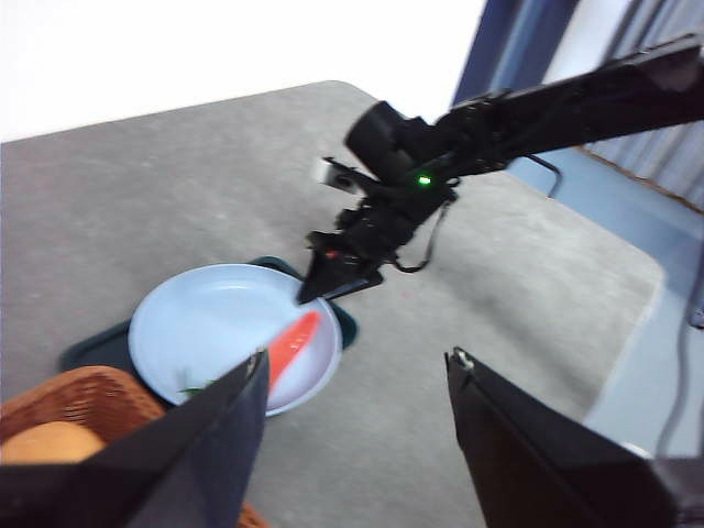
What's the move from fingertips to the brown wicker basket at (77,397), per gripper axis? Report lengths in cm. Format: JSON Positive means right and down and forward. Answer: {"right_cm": -22.4, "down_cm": 16.7, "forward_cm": 22.1}
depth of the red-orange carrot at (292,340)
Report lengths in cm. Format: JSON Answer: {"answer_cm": 54.3}
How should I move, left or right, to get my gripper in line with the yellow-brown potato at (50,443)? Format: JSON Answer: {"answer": "left"}
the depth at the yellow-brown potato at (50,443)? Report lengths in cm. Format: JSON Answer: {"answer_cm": 34.2}
